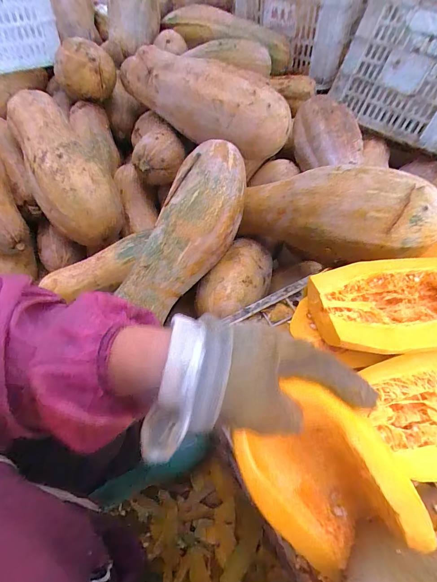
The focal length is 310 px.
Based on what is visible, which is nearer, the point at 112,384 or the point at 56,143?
the point at 112,384

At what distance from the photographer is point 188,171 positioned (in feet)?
1.505

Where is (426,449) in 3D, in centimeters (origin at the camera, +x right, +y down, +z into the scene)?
(21.0, 16.1, 31.0)

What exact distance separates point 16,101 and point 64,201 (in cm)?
24.2

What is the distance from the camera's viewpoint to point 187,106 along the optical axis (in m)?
0.518

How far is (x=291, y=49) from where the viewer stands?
2.792 ft

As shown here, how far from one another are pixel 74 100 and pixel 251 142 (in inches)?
16.55

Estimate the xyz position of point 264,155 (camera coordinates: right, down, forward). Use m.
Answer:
(0.089, -0.259, 0.586)

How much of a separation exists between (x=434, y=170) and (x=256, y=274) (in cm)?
61.3

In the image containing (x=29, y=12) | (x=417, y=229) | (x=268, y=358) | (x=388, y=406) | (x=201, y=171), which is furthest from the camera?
(x=29, y=12)

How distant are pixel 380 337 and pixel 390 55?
794mm

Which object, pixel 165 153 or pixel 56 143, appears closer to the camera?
pixel 56 143

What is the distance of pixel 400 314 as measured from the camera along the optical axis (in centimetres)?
35.4

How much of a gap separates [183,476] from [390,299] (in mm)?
492

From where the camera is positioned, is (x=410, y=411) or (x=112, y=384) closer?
(x=112, y=384)

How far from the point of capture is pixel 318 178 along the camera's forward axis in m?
0.443

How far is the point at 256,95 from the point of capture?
0.504m

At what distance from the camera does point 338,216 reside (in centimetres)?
41.8

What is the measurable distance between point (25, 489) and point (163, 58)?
685mm

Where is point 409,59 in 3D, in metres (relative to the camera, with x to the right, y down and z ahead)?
(0.451, -0.547, 0.723)

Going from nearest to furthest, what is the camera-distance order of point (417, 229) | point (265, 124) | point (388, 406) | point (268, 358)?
point (268, 358), point (388, 406), point (417, 229), point (265, 124)

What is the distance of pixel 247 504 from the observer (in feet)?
1.731

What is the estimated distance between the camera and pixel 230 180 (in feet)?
1.474
